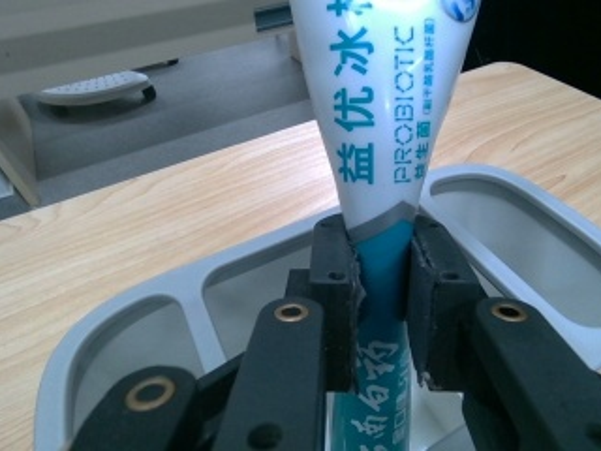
Which one is more distant from the lens: the spot at (543, 220) or the spot at (162, 141)?

the spot at (162, 141)

What depth would a depth sensor at the camera report for the spot at (30, 292)?

26.7 cm

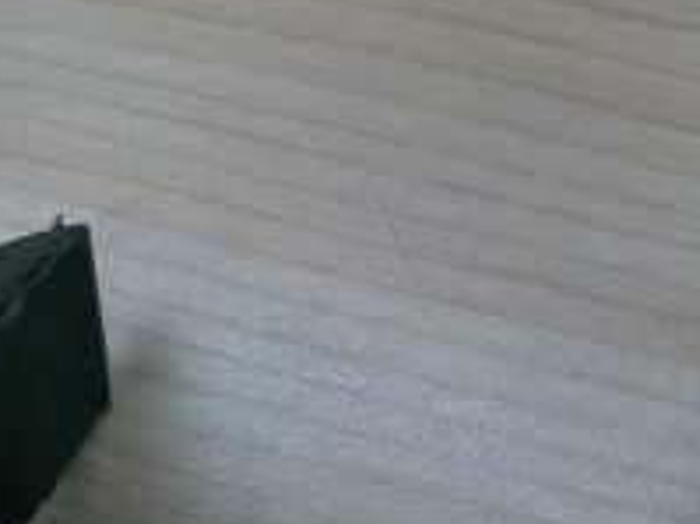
What depth would a depth sensor at the camera report for the spot at (128, 399)?

9.9 cm

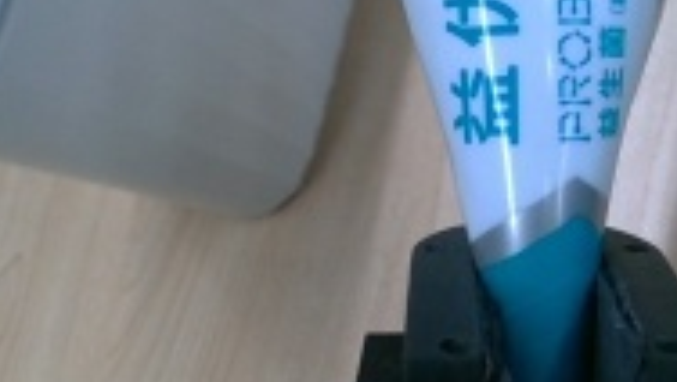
What depth would a depth sensor at the camera report for the spot at (592, 99)?

8.3 cm

